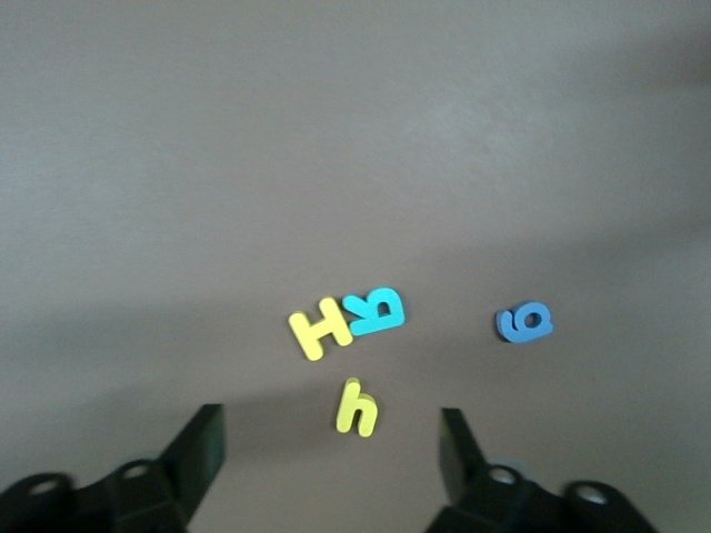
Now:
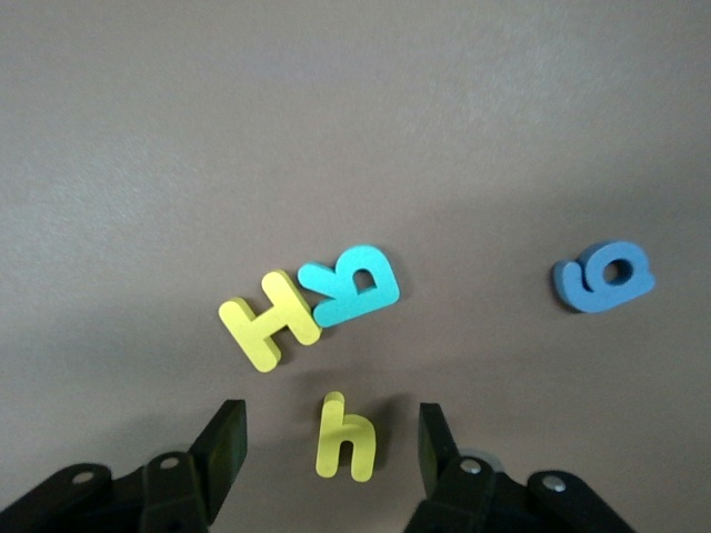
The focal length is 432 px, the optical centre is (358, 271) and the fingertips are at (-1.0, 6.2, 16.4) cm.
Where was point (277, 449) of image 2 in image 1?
[309, 411]
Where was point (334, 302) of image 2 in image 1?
[364, 321]
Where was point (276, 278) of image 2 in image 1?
[328, 301]
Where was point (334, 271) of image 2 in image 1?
[366, 301]
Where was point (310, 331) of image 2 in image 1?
[346, 337]
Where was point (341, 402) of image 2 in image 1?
[358, 384]
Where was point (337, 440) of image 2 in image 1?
[352, 408]
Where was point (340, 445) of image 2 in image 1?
[354, 411]
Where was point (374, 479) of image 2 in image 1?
[373, 436]
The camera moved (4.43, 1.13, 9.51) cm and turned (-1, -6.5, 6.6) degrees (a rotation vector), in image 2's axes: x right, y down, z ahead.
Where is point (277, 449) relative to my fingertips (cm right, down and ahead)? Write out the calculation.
In image 1: (309, 411)
Lens distortion: small
Without the rotation = (309, 411) rotated by (1, 6.5, -6.6) degrees = (374, 404)
Parallax in x = 374 - 277 = 97 px
Pixels from centre = 374 - 358 = 16 px
Depth = (focal length * move right - pixels from centre * move ahead) / parallax = (432 * 4.43 - 16 * 9.51) / 97 = (1913.76 - 152.16) / 97 = 1761.6 / 97 = 18.2 cm
Right of the camera = (x - centre x) * depth / focal length = (277 - 358) * 18.2 / 432 = -3.4 cm
Down from the camera = (y - centre y) * depth / focal length = (449 - 271) * 18.2 / 432 = 7.5 cm
From the fingertips = (right, down, depth) - fingertips = (-3.4, 7.5, 18.2) - (-1.0, 6.2, 16.4) = (-2.4, 1.3, 1.8) cm
Between the fingers? no
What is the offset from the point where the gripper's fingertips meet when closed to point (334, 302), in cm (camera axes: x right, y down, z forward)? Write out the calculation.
In image 1: (364, 321)
Lens distortion: small
Without the rotation = (364, 321) rotated by (1, 6.5, -6.6) degrees = (418, 310)
Parallax in x = 418 - 334 = 84 px
Pixels from centre = 418 - 358 = 60 px
Depth = (focal length * move right - pixels from centre * move ahead) / parallax = (432 * 4.43 - 60 * 9.51) / 84 = (1913.76 - 570.6) / 84 = 1343.16 / 84 = 16.0 cm
Right of the camera = (x - centre x) * depth / focal length = (334 - 358) * 16.0 / 432 = -0.9 cm
Down from the camera = (y - centre y) * depth / focal length = (302 - 271) * 16.0 / 432 = 1.1 cm
From the fingertips = (right, down, depth) - fingertips = (-0.9, 1.1, 16.0) - (-1.0, 6.2, 16.4) = (0.1, -5.1, -0.4) cm
Between the fingers? no
